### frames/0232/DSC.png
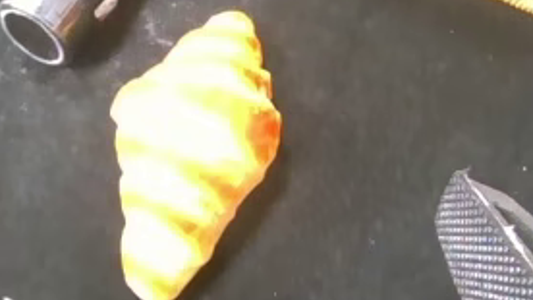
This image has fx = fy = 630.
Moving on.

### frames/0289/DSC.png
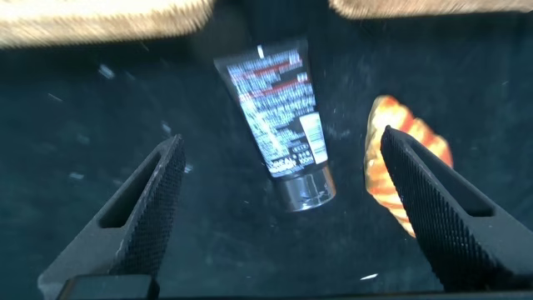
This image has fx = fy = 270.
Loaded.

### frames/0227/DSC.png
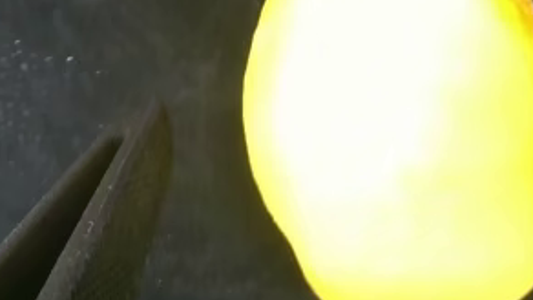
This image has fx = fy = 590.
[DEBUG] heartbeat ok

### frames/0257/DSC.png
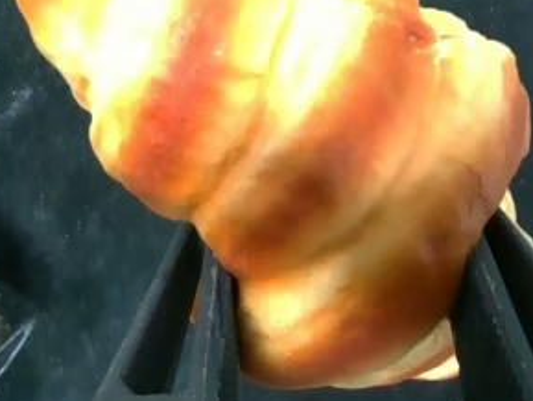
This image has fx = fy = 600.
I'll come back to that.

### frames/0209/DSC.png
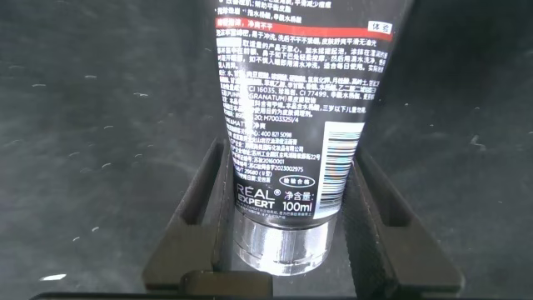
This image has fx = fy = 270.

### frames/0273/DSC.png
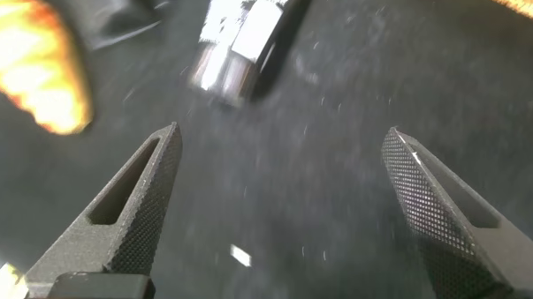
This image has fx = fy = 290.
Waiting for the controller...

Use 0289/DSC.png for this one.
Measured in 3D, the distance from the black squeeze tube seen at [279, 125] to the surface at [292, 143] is 1.6 cm.
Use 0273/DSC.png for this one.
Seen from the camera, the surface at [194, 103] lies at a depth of 24.9 cm.
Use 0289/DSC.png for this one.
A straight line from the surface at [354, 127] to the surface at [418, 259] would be 18.5 cm long.
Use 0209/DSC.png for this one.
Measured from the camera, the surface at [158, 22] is 10.0 cm away.
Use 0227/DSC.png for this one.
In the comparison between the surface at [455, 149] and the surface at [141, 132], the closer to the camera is the surface at [455, 149].
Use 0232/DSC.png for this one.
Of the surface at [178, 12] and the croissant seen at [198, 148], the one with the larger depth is the surface at [178, 12].
